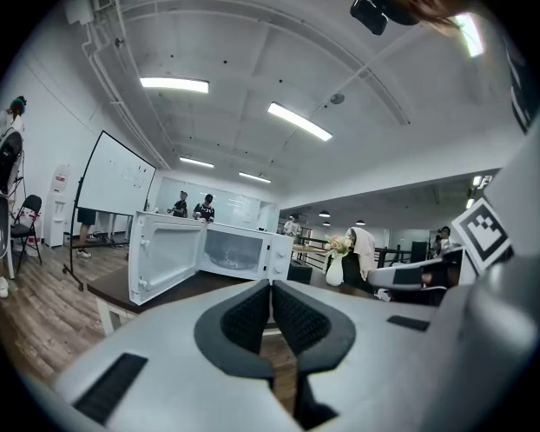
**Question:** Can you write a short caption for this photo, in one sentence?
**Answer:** A gripper faces a white microwave with its door open in a large, bright room.

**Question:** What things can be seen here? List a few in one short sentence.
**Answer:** There is a microwave, a whiteboard on a stand, a black chair, flowers in a white vase, ceiling lights and several people.

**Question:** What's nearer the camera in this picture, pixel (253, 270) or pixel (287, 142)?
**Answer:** pixel (253, 270)

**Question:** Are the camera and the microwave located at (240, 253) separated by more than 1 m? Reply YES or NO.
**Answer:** NO

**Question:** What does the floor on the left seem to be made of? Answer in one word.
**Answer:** Wood

